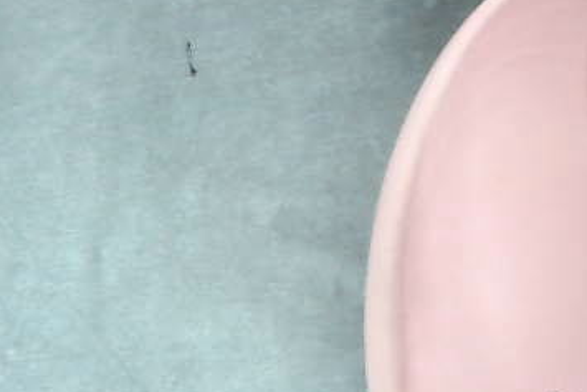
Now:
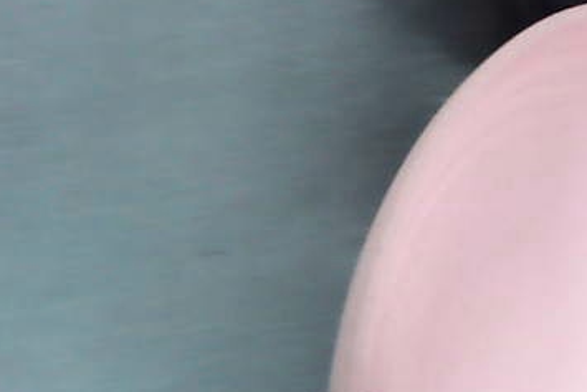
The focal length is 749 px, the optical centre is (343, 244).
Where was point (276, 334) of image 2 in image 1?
out of view
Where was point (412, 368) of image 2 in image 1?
moved
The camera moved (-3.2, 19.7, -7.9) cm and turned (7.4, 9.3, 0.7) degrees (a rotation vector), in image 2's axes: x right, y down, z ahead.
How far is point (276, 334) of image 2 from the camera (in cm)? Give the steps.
Match in image 1: out of view, so can't triangulate
Estimated depth ≈ 37.7 cm
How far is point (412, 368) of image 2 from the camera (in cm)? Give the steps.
Match in image 1: it moved, so can't triangulate
Estimated depth ≈ 15.3 cm
